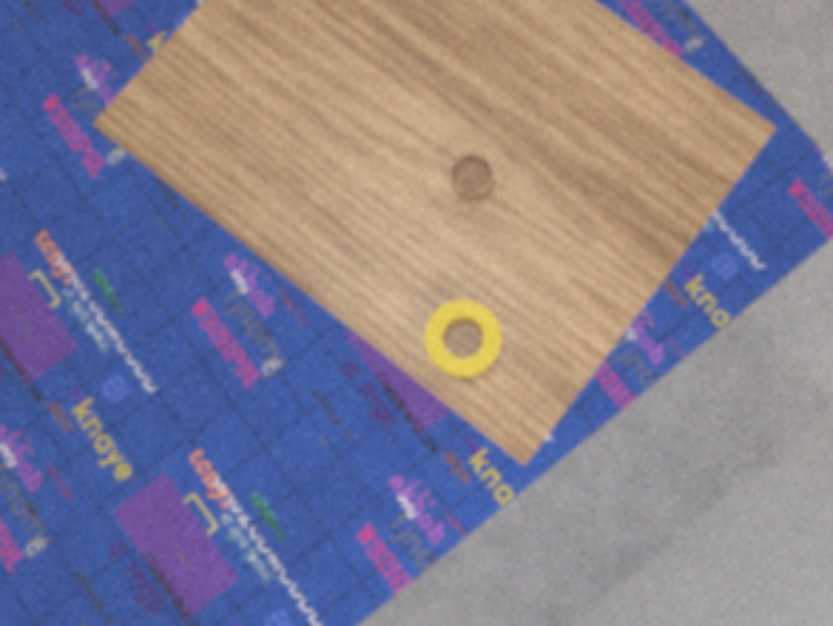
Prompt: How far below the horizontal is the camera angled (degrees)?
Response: 81 degrees

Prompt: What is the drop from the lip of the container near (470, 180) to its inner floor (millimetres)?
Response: 15 mm

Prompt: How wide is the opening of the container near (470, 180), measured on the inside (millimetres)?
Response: 32 mm

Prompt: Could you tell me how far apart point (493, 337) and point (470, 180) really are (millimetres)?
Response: 131 mm

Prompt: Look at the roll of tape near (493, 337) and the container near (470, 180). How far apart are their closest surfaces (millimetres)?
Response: 84 mm

